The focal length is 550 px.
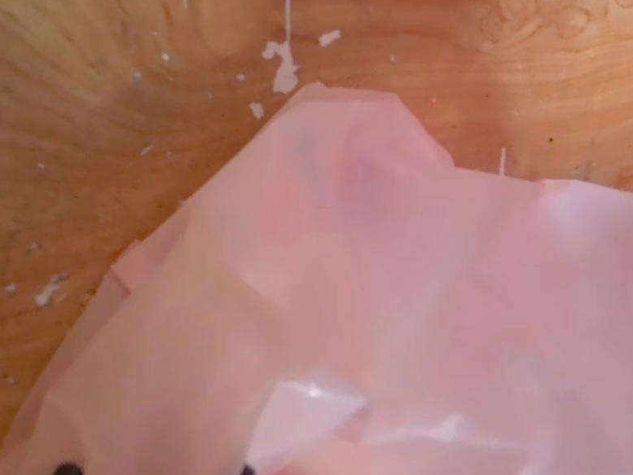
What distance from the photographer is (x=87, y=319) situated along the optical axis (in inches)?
4.62

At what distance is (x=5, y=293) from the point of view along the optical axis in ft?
0.324

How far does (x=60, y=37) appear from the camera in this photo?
0.095 m

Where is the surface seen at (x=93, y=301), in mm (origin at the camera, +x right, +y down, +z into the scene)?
(-50, 14, 118)

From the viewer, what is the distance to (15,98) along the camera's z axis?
0.090 m

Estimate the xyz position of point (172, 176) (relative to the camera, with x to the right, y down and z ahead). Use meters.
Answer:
(-0.034, -0.014, 0.128)

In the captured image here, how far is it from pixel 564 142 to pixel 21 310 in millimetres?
330

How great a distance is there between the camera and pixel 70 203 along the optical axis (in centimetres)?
10.6

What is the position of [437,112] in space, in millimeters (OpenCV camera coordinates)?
(43, -46, 230)

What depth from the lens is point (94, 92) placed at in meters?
0.104

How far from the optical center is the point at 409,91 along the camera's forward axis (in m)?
0.208

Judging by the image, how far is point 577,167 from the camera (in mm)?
393

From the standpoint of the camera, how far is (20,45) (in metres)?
0.088
